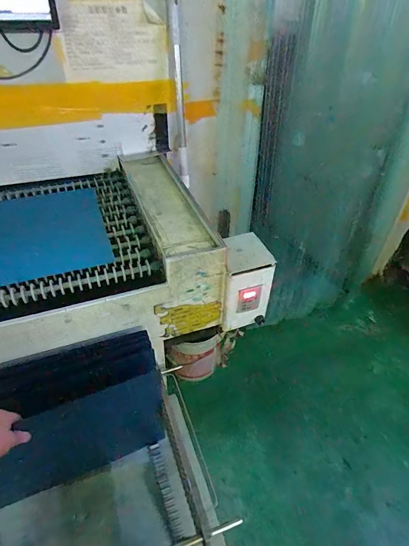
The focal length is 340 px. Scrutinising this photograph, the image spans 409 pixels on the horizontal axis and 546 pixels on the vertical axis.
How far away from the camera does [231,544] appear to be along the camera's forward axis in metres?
1.320

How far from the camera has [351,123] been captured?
4.169 feet

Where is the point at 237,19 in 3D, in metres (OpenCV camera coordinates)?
(0.093, -0.717, 0.974)

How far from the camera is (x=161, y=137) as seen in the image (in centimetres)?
112.8

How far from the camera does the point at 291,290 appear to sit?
171.4 centimetres

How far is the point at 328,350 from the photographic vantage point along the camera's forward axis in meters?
1.792

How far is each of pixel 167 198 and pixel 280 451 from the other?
1.225 m

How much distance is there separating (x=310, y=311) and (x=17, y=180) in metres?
1.474

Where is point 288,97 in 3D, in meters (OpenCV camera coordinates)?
(0.283, -0.588, 1.154)

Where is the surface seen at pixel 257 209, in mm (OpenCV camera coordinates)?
(213, -257, 1397)

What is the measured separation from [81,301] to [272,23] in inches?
38.05

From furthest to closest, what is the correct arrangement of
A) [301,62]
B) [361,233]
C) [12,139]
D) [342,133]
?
[361,233] > [342,133] > [301,62] > [12,139]

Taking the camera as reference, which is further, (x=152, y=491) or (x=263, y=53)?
(x=263, y=53)

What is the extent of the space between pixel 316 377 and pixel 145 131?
1.368 m

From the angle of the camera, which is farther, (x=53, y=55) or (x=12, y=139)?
(x=12, y=139)

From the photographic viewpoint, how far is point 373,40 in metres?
1.130

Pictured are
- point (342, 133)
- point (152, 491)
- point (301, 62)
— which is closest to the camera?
point (152, 491)

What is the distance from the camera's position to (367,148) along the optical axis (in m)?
1.361

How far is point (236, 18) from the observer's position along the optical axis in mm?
972

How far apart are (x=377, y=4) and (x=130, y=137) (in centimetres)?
88.3

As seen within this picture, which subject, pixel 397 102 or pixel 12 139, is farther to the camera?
pixel 397 102

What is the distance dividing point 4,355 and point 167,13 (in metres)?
0.940

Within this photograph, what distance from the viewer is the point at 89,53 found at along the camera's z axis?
921 mm
